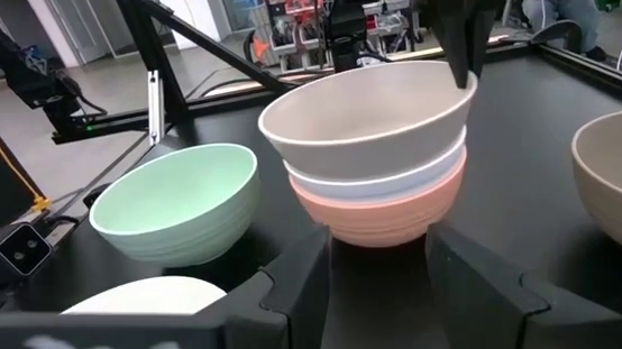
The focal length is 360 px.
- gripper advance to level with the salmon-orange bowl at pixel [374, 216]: 4.9 inches.
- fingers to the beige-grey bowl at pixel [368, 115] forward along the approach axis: 10.1 inches.
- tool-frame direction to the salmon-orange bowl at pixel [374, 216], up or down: Down.
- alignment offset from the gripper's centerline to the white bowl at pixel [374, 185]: Right: 0.5 inches; down: 1.3 inches.
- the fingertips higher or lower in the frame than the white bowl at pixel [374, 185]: Lower.
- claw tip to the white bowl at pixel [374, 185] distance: 5.1 inches.
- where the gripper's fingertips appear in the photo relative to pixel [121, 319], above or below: Above.
